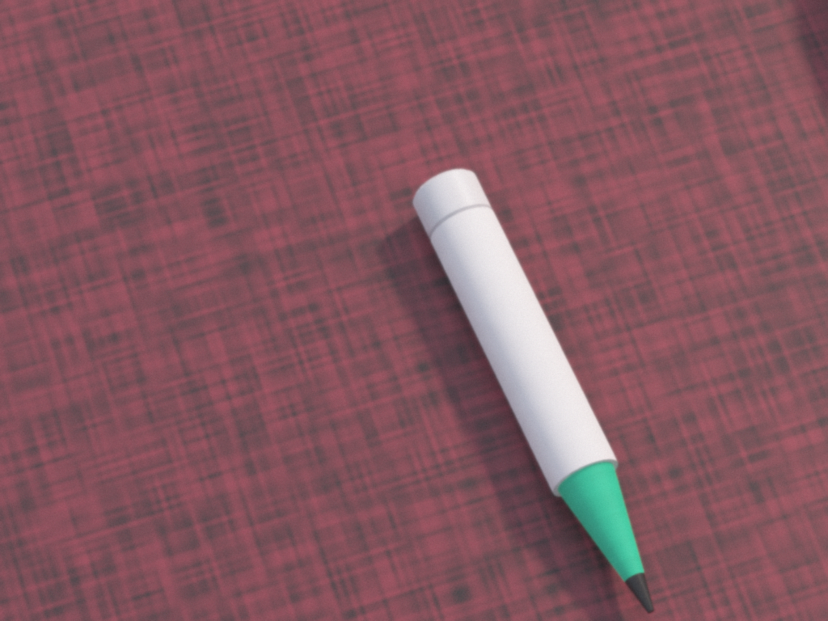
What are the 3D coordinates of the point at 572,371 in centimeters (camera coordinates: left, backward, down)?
(-3.7, -76.9, 1.4)

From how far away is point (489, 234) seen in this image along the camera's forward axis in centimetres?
77.9

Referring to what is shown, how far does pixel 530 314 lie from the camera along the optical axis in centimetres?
77.1

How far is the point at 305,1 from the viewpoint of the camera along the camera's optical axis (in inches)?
32.48

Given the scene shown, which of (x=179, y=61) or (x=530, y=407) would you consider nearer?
(x=530, y=407)

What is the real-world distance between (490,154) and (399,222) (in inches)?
1.15

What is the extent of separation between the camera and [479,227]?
2.557 feet

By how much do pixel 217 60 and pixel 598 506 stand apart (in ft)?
0.510

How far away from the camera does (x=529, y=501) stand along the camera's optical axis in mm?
767

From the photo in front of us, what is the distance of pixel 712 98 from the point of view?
813 millimetres

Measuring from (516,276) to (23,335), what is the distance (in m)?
0.119

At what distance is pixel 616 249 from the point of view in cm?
79.5

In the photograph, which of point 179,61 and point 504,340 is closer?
point 504,340

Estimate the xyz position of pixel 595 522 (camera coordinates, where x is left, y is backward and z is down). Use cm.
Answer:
(-4.2, -75.2, 4.9)

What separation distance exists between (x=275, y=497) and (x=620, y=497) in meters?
0.081

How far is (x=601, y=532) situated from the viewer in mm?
751

